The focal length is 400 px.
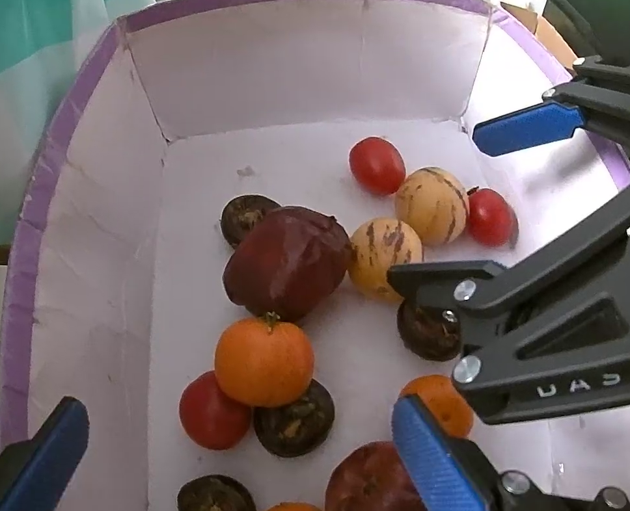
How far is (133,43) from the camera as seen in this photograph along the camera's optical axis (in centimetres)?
20.9

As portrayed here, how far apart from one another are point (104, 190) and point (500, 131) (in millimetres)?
205

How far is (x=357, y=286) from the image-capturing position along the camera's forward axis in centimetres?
22.3

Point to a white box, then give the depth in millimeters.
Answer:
(88,281), 167 millimeters

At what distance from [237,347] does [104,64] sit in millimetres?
172

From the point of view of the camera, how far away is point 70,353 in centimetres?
14.2

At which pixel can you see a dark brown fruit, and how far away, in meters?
(294, 418), 0.182 meters

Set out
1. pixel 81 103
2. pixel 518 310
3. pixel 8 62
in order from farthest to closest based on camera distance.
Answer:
pixel 81 103 > pixel 8 62 > pixel 518 310

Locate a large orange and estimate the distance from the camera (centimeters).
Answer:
(265,363), 16.7 centimeters

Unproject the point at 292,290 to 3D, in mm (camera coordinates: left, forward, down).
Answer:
(11, 188, 17)

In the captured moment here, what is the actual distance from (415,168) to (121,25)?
22.3 cm

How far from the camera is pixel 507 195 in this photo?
265 millimetres

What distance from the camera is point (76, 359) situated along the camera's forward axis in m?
0.146

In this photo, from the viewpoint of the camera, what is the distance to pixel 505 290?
3.55 inches

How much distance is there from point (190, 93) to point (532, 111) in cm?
22.0

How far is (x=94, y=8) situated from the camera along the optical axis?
0.160 metres

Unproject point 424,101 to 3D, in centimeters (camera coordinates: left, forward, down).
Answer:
(-9.1, 29.8, -12.3)

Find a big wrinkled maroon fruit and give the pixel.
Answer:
(287, 263)

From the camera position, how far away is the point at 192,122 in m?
0.285

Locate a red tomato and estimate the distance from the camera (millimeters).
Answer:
[215, 409], 179 millimeters

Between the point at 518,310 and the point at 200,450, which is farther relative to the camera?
the point at 200,450

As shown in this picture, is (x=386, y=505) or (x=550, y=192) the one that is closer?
(x=386, y=505)
